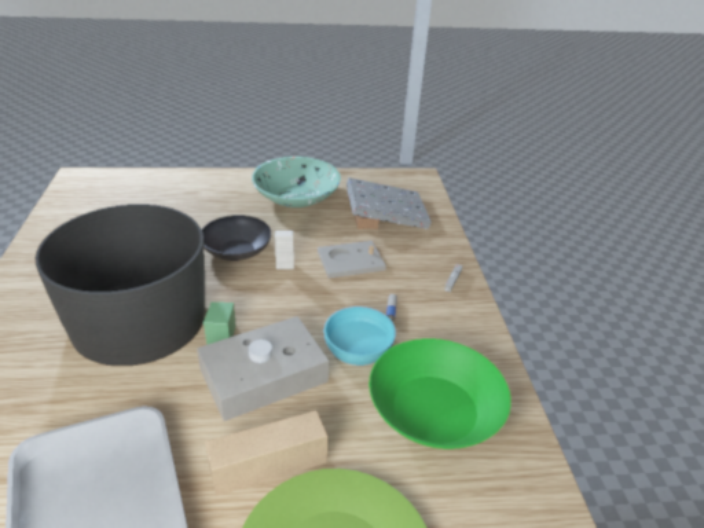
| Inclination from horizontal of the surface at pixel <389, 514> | 20 degrees |
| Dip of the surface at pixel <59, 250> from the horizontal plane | 87 degrees |
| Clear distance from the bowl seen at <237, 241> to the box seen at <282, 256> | 0.8 inches |
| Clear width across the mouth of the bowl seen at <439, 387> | 6.8 inches |
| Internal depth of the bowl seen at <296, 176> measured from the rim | 1.7 inches |
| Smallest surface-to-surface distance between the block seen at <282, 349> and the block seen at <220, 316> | 0.9 inches |
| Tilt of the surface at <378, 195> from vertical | 76 degrees |
